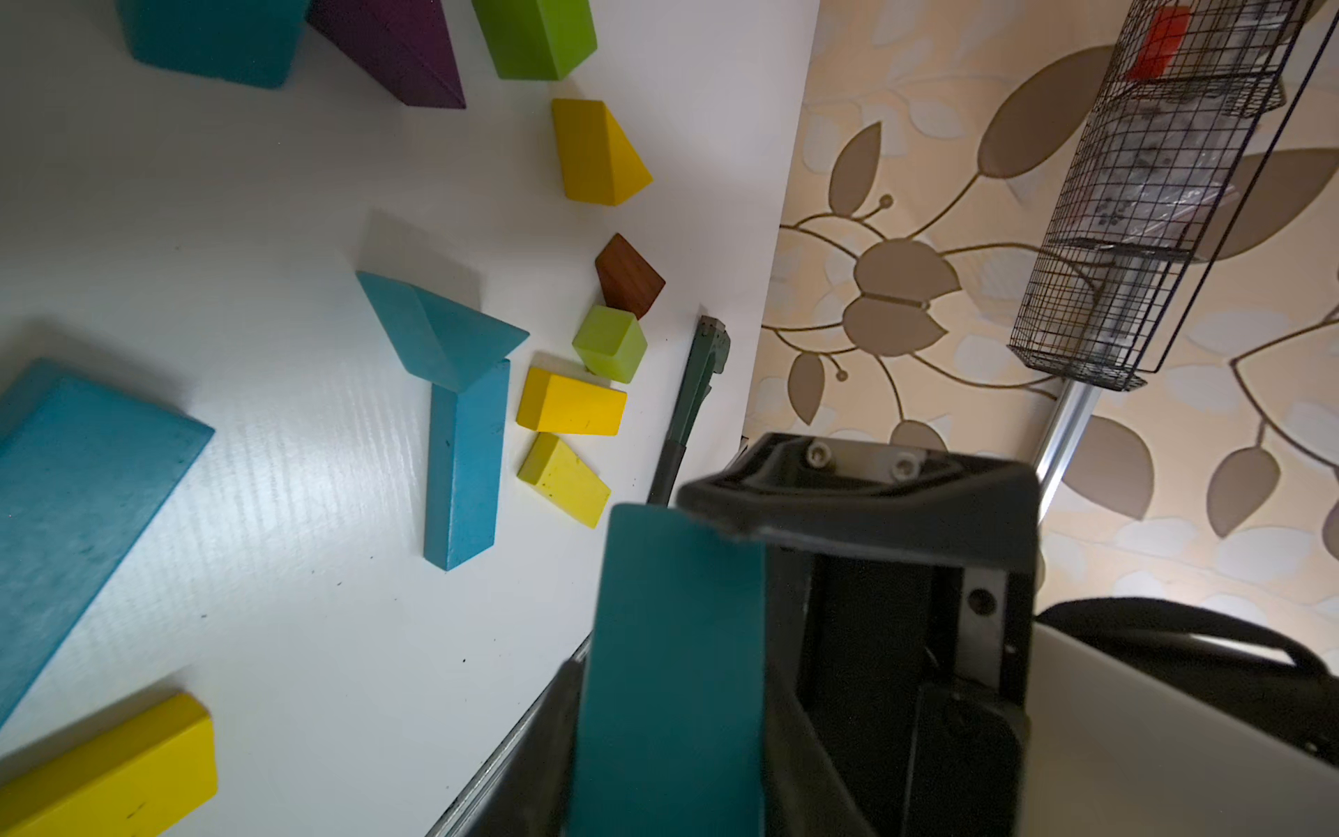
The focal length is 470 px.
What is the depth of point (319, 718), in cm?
18.5
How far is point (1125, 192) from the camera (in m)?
0.412
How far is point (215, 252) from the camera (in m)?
0.122
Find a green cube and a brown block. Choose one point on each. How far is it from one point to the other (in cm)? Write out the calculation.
Green cube: pixel (611, 342), depth: about 26.9 cm
Brown block: pixel (628, 275), depth: about 28.3 cm
Offset across the image: about 4.1 cm
Depth offset = 28.3 - 26.9 = 1.4 cm
Total distance = sqrt(offset across the image^2 + depth offset^2) = sqrt(4.1^2 + 1.4^2) = 4.3 cm
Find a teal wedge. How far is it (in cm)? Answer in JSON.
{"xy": [443, 329], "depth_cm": 15.8}
